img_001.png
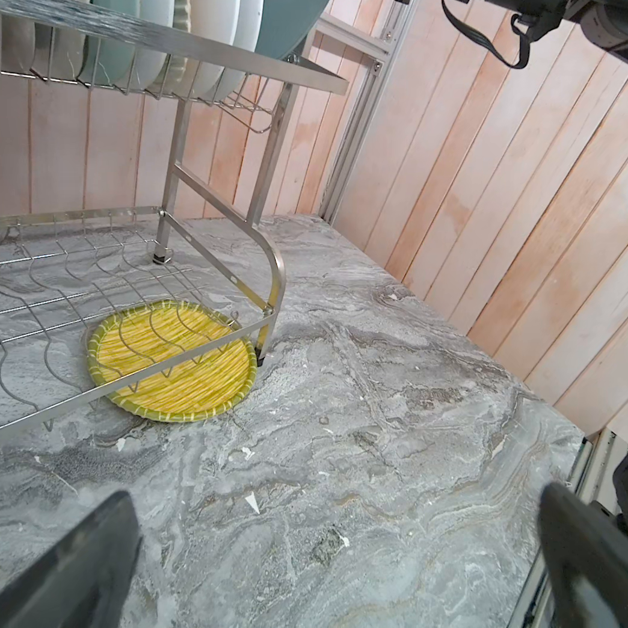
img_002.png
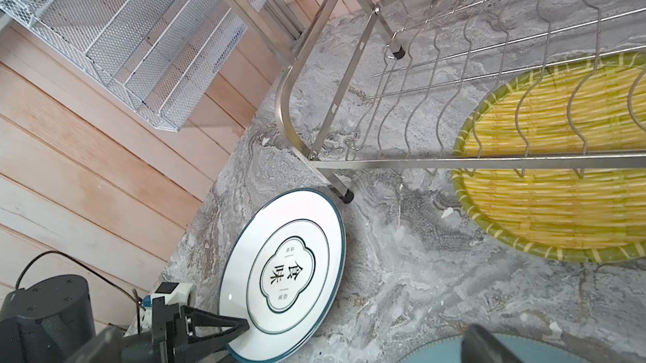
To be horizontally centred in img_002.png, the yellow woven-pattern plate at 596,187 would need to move left.
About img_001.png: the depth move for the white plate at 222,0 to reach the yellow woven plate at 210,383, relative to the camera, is farther
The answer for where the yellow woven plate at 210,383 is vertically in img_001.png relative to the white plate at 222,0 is down.
